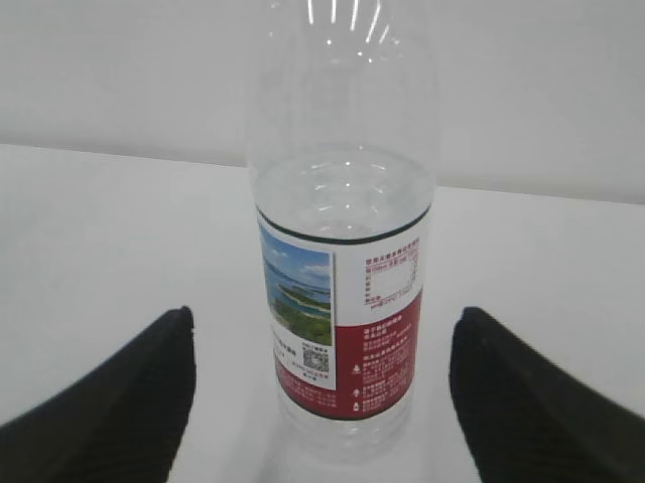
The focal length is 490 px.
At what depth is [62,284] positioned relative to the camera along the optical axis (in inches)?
12.90

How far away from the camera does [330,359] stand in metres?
0.181

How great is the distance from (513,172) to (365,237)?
29.5 cm

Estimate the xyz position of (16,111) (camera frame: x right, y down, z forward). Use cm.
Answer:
(-30.5, -11.1, 49.4)

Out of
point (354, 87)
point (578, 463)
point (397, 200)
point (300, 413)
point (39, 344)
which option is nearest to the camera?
point (578, 463)

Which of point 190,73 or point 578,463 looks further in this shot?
point 190,73

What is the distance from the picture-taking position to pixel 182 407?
10.5 cm

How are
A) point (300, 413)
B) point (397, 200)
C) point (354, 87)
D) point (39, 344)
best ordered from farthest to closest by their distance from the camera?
point (354, 87), point (39, 344), point (300, 413), point (397, 200)

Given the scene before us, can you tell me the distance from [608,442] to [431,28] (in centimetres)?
33.8

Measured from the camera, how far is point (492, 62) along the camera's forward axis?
0.360 meters

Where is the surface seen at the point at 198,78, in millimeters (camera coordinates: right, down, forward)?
(-108, -124, 425)

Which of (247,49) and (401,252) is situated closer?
(401,252)

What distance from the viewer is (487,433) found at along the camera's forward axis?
9.6 cm

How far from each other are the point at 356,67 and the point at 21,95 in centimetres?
33.1

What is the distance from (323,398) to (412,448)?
61 millimetres

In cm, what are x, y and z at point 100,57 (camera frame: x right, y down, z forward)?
(-19.6, -14.5, 43.6)

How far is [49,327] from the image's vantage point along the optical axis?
0.296 metres

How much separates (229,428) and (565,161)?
31.5cm

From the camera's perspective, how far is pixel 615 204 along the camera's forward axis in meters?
0.377

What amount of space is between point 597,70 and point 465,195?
0.408ft

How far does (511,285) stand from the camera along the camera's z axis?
31.1 cm

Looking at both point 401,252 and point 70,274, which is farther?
point 70,274

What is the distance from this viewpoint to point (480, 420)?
99mm
